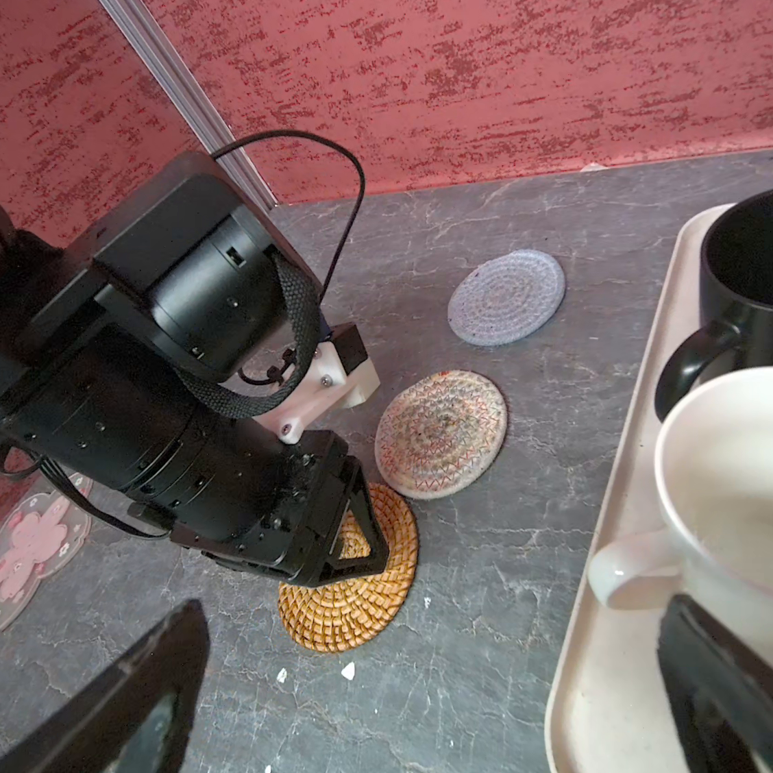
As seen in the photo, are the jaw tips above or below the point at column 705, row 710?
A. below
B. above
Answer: B
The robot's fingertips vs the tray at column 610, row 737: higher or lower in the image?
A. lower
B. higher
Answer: B
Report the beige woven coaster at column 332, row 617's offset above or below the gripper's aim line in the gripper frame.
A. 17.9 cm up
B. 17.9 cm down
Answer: B
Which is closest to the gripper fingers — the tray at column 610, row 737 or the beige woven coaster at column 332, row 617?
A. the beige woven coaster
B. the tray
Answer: B
